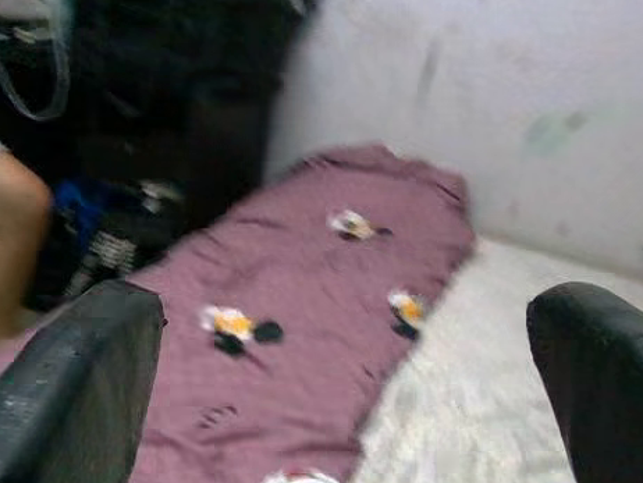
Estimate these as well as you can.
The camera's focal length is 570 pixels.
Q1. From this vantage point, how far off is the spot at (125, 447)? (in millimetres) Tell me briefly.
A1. Roughly 83 mm from the viewpoint.

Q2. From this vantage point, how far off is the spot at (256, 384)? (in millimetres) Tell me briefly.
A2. Roughly 669 mm from the viewpoint.

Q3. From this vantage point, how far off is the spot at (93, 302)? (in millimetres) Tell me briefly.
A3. Roughly 81 mm from the viewpoint.

